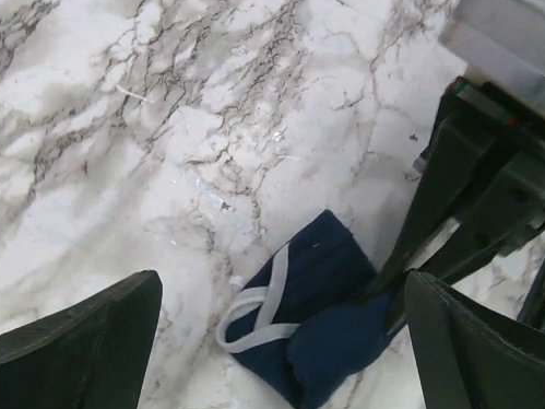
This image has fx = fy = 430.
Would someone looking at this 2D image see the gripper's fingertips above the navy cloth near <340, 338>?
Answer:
yes
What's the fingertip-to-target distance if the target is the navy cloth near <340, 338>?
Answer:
9.3 centimetres
